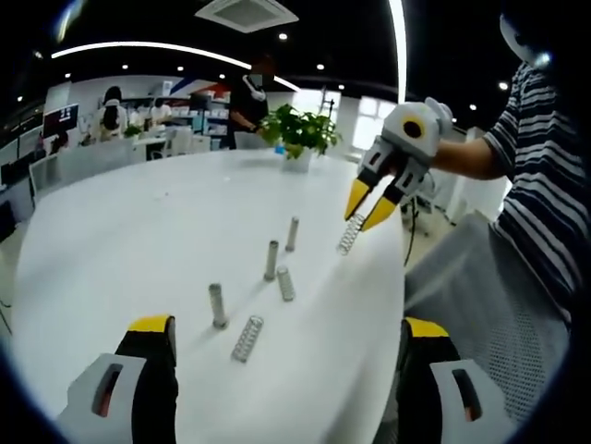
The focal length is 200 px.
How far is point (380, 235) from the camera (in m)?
0.439
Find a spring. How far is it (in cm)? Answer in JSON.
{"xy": [347, 240], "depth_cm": 21.1}
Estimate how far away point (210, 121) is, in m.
4.041
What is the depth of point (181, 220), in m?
0.350
